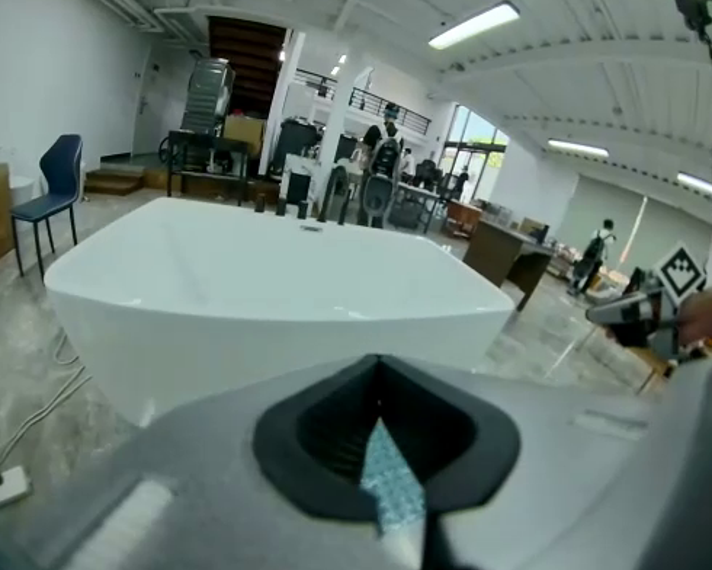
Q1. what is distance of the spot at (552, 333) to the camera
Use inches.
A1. It's 72.7 in away.

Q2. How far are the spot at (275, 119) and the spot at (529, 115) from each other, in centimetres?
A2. Best guess: 478.7 cm.

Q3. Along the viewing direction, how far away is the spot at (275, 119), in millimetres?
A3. I'd say 2773 mm.

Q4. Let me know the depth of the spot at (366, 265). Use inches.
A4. 32.9 in from the camera.

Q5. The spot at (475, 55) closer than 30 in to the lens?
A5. nope

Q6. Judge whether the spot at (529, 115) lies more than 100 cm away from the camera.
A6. yep

